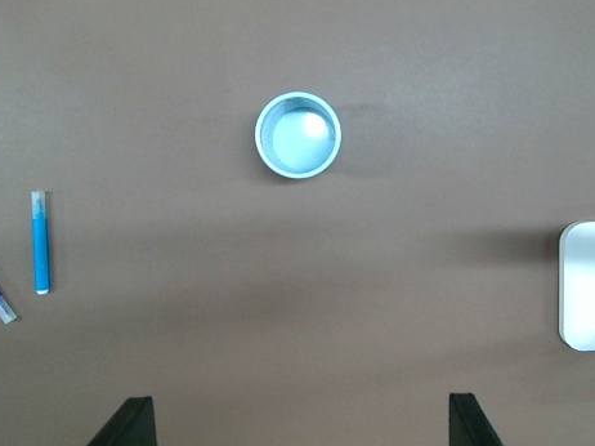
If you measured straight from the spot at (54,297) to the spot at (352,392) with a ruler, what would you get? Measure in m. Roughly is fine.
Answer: About 0.41 m apart.
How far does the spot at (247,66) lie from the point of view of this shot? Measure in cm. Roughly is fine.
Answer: 61 cm or so.
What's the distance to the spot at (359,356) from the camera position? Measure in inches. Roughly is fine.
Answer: 26 in.
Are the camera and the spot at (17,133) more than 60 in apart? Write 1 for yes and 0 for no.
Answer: 0
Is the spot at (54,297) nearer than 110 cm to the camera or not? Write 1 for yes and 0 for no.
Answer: 1
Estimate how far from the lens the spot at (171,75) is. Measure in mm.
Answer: Around 622 mm.
